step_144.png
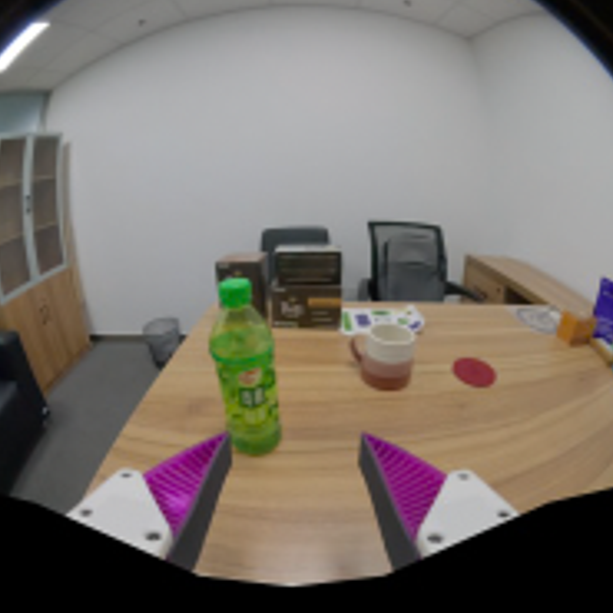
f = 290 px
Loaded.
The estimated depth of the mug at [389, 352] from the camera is 394 millimetres.
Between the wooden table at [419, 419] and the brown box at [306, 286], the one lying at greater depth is the brown box.
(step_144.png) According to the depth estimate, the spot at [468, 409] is 358 millimetres from the camera.
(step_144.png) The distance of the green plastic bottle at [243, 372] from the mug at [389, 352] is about 221 millimetres.
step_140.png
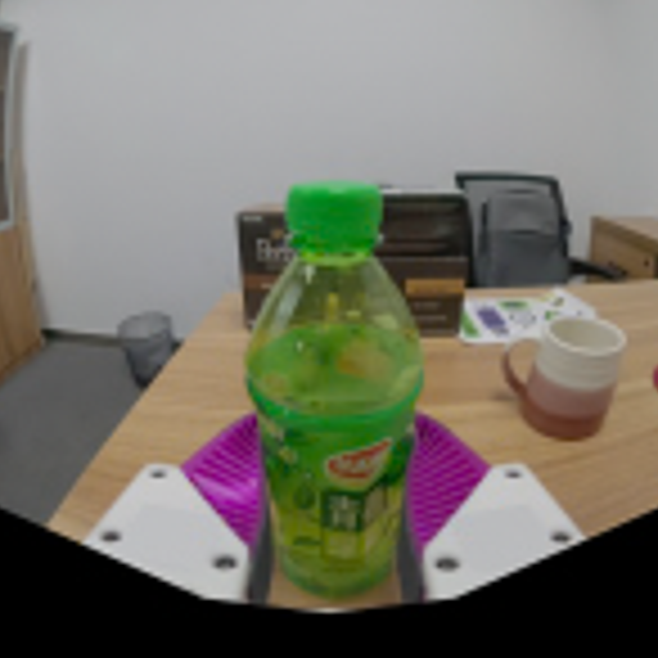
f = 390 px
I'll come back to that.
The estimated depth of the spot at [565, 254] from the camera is 1123 millimetres.
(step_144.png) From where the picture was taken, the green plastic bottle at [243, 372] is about 261 millimetres away.
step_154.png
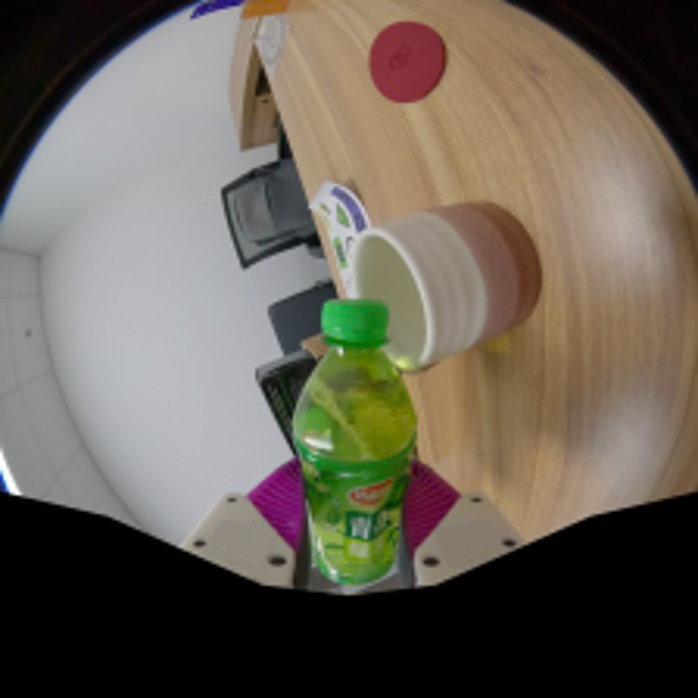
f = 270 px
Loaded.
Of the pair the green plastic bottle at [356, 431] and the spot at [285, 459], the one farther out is the spot at [285, 459].
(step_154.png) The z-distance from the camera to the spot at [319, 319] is 1231 millimetres.
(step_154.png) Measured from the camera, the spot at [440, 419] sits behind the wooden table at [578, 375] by 178 millimetres.
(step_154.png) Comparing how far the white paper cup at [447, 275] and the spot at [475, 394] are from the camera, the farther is the spot at [475, 394].
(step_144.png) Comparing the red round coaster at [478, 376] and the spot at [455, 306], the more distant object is the spot at [455, 306].
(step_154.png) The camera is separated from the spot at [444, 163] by 142 millimetres.
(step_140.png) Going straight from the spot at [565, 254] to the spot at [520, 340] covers 927 millimetres.
